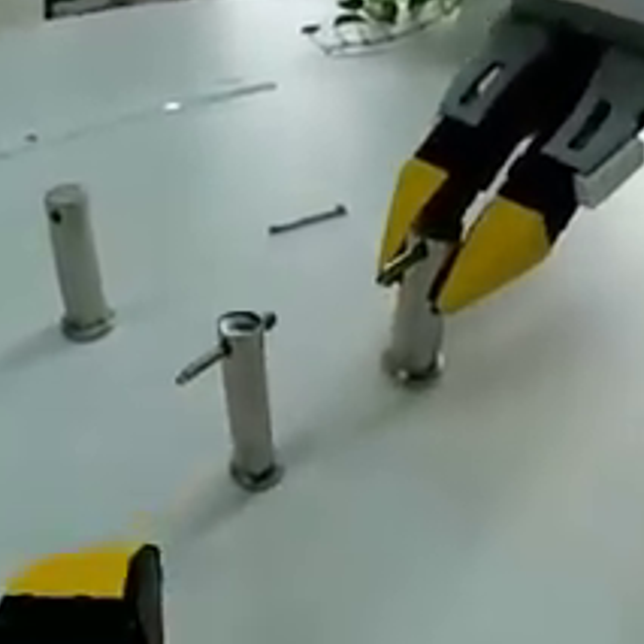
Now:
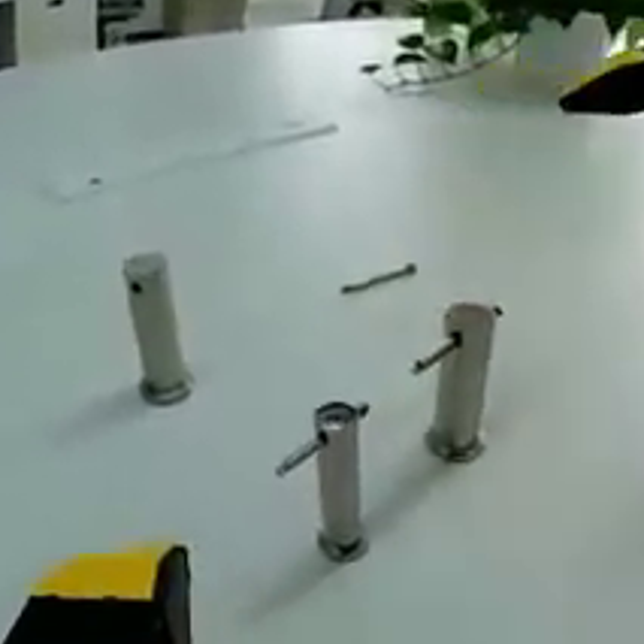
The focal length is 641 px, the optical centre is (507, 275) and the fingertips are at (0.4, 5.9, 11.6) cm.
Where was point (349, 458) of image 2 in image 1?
[256, 372]
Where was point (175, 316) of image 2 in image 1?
[95, 249]
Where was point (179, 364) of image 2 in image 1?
[100, 299]
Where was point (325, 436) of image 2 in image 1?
[227, 344]
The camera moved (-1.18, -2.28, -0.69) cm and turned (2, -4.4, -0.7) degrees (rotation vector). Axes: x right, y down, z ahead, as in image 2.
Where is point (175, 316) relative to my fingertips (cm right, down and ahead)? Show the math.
Match in image 1: (95, 249)
Lens distortion: too large to triangulate
Depth by eye ≈ 25.1 cm
Right of the camera ≈ -14.4 cm
Down from the camera ≈ 1.8 cm
Offset = (right, down, depth) − fingertips = (-14.4, 1.8, 25.1) − (0.4, 5.9, 11.6) = (-14.8, -4.1, 13.5) cm
If I closed now, would that point be between the fingertips? no
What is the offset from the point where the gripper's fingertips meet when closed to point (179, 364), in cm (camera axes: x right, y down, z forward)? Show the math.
Match in image 1: (100, 299)
Lens distortion: too large to triangulate
Depth by eye ≈ 26.0 cm
Right of the camera ≈ -14.8 cm
Down from the camera ≈ 4.0 cm
Offset = (right, down, depth) − fingertips = (-14.8, 4.0, 26.0) − (0.4, 5.9, 11.6) = (-15.2, -1.9, 14.4) cm
If I closed now, would that point be between the fingertips? no
